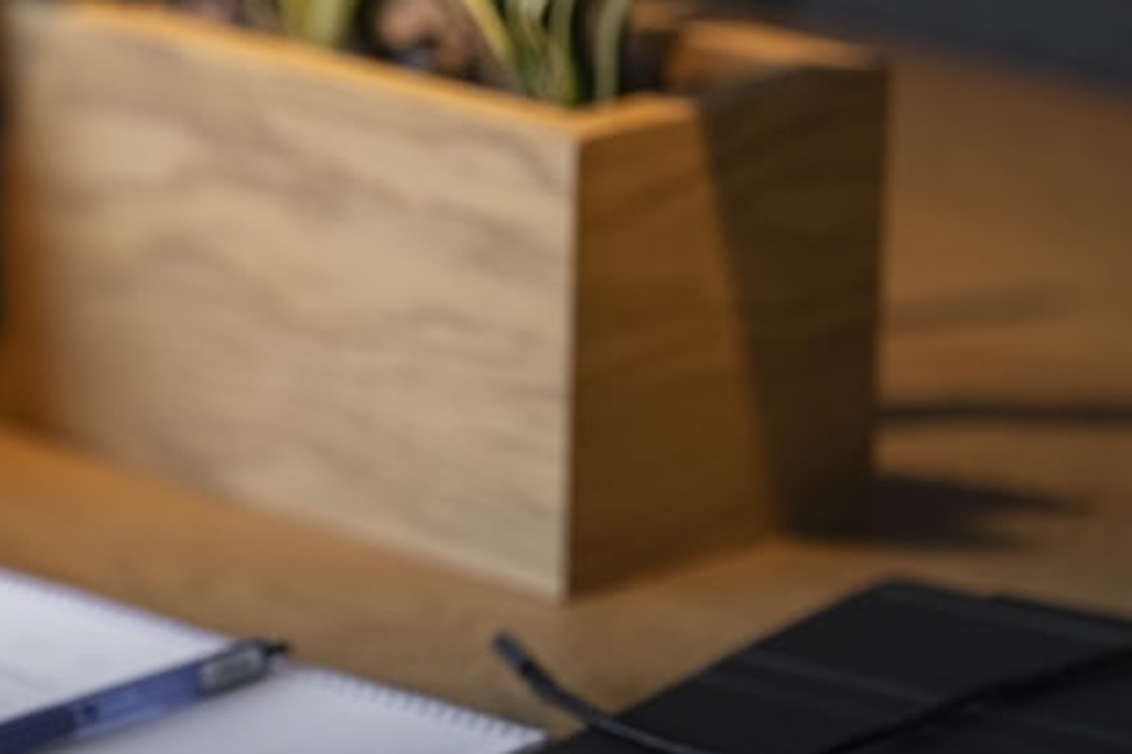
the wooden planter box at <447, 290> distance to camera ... 188.9 cm.
